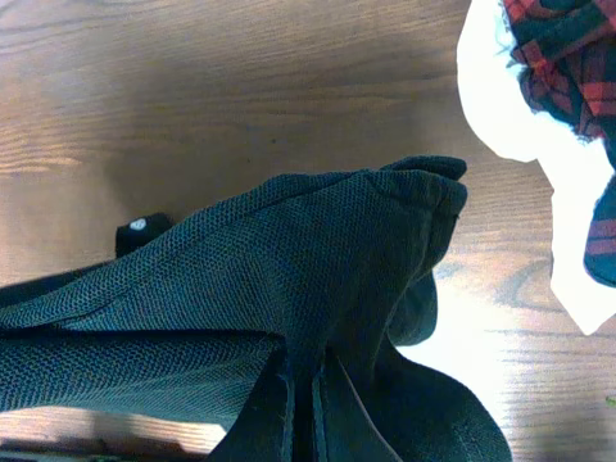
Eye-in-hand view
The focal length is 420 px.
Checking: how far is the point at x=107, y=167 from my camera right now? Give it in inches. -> 22.1 inches
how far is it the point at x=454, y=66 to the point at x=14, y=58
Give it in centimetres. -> 64.3 centimetres
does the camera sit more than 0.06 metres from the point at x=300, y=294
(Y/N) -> Y
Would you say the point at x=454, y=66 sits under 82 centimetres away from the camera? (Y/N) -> Y
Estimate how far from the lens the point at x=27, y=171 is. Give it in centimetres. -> 60.7 centimetres
